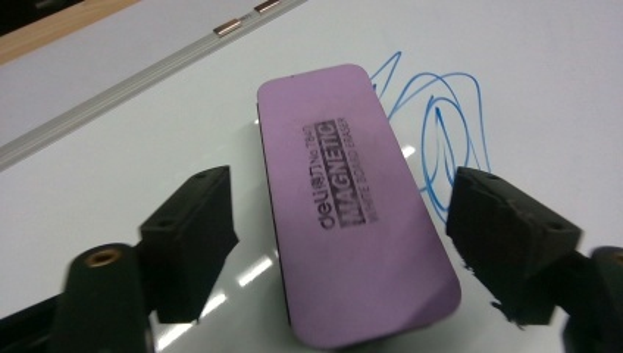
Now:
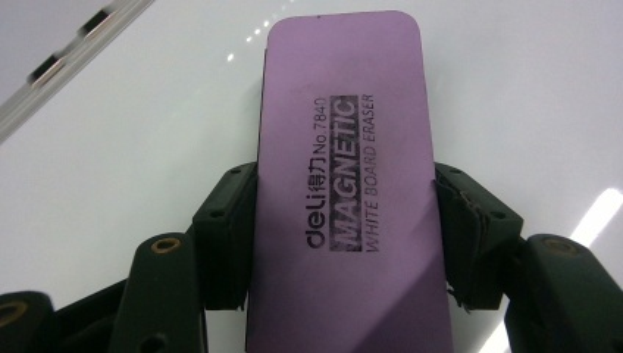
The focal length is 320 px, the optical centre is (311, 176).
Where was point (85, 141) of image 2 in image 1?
[254, 72]
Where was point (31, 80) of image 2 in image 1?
[214, 32]
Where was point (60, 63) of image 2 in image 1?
[237, 26]
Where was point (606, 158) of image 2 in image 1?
out of view
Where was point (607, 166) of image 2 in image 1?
out of view
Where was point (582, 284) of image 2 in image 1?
on the gripper
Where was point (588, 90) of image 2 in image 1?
out of view
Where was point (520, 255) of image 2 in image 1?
on the gripper
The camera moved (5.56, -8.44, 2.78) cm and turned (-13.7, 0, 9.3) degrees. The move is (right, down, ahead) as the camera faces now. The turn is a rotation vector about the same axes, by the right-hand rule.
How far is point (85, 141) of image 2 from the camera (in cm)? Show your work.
In image 1: (254, 72)
Lens distortion: small
Corrected for the turn = (254, 72) rotated by (13.7, 0, -9.3) degrees = (223, -9)
Parallax in y = -9 - 141 = -150 px
Pixels from centre = -9 - 176 = -185 px
Depth = (focal length × move down - pixels from centre × move ahead) / parallax = (320 × (-8.44) - (-185) × 2.78) / (-150) = (-2700.8 - (-514.3)) / (-150) = -2186.5 / (-150) = 14.6 cm
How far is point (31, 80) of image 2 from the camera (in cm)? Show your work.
In image 1: (214, 32)
Lens distortion: small
Corrected for the turn = (214, 32) rotated by (13.7, 0, -9.3) degrees = (168, -51)
Parallax in x = 168 - 31 = 137 px
Pixels from centre = 168 - 311 = -143 px
Depth = (focal length × move right - pixels from centre × move ahead) / parallax = (320 × 5.56 - (-143) × 2.78) / 137 = (1779.2 - (-397.54)) / 137 = 2176.74 / 137 = 15.9 cm
